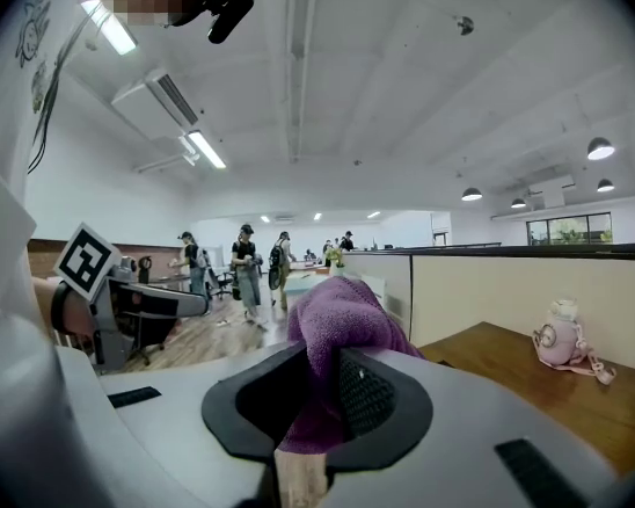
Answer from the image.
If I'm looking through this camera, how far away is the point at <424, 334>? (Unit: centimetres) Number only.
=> 84.5
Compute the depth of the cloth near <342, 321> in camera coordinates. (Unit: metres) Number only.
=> 0.092
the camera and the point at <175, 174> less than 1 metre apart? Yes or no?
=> no
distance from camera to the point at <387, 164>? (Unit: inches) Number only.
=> 156.5
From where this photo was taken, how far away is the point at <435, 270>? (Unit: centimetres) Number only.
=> 78.3
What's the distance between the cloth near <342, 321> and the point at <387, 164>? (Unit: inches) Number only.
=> 191.6
